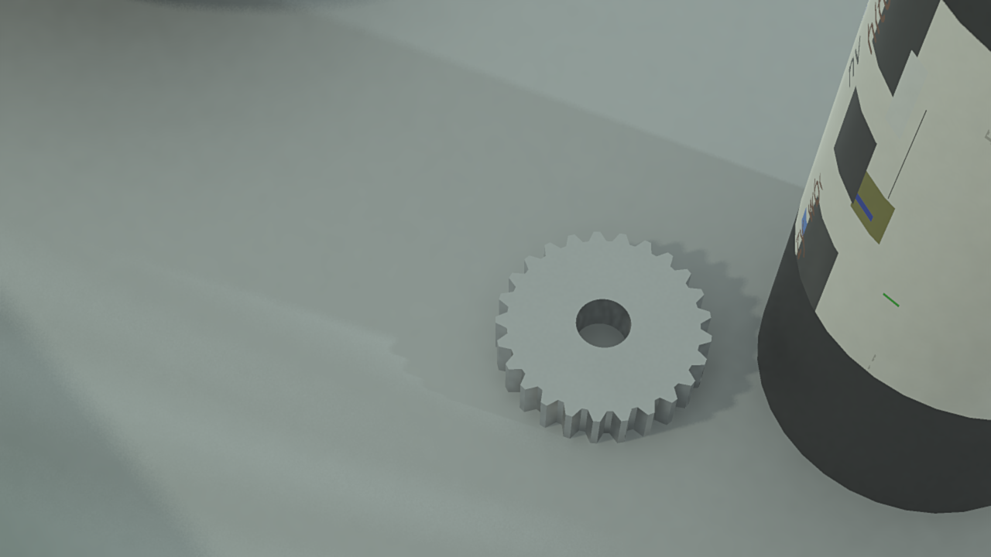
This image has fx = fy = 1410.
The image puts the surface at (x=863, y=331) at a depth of 21.7cm.
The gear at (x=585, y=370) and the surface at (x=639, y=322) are 1.4cm apart.
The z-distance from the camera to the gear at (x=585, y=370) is 25.7cm.
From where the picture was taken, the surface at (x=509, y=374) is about 25.9cm away.
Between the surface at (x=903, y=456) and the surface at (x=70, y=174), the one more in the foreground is the surface at (x=903, y=456).
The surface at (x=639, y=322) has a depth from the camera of 26.2cm.
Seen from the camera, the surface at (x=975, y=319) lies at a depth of 19.7cm.
